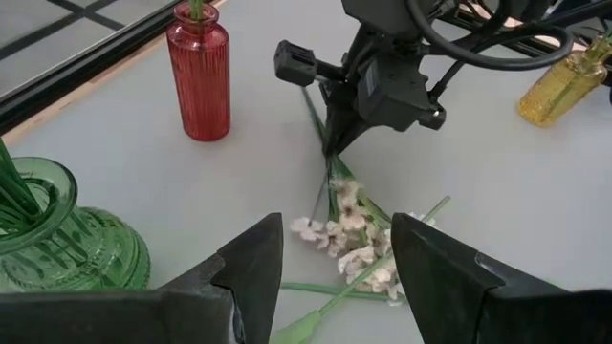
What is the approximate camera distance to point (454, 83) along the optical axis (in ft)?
1.66

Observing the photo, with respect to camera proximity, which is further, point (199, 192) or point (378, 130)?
point (378, 130)

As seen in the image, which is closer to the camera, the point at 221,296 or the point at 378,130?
the point at 221,296

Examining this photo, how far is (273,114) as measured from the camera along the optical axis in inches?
15.17

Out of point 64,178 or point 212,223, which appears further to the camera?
point 212,223

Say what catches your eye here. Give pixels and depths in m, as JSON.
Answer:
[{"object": "red vase", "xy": [199, 71], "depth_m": 0.267}, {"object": "green vase", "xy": [57, 238], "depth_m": 0.148}]

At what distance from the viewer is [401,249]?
0.316 ft

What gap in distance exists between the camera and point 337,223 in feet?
1.00

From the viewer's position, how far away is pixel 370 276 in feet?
0.94

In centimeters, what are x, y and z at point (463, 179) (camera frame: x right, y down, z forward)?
(19.2, 0.5, 38.5)

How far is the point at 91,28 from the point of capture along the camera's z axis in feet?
5.63

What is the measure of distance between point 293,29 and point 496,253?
1.421 feet

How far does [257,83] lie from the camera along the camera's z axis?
0.41m

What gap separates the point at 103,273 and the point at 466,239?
12.93 inches

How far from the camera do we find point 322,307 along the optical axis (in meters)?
0.26

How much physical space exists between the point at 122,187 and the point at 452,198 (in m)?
0.35

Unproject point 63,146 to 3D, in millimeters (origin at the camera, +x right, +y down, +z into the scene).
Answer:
(-242, -28, 302)

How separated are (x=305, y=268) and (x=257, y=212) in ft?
0.23
